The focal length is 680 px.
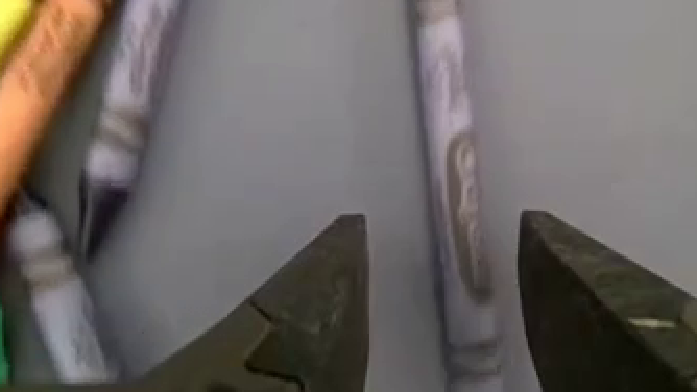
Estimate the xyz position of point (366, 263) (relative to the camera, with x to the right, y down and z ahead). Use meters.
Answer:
(0.003, 0.009, 0.094)

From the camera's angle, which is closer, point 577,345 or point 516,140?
point 577,345

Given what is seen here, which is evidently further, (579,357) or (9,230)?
(9,230)

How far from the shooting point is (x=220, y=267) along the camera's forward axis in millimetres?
117

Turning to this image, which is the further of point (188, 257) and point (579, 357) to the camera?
point (188, 257)

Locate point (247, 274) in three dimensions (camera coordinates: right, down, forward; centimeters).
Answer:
(-1.7, 1.3, 11.8)

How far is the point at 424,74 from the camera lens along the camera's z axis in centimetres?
11.9

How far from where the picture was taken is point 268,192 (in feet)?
0.39

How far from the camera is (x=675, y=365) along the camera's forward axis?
0.06 m

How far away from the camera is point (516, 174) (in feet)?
0.40

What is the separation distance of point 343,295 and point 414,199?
0.146ft

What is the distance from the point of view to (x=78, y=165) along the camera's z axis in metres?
0.11

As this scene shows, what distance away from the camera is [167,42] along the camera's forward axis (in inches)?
4.48

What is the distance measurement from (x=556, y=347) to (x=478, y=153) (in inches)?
1.70

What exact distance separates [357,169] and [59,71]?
50 millimetres

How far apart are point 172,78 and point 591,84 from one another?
7.6 centimetres

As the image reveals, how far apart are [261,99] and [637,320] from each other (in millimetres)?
72

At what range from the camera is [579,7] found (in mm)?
124

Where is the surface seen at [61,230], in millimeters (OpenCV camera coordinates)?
(-45, 5, 111)

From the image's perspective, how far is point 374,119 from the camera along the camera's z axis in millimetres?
120
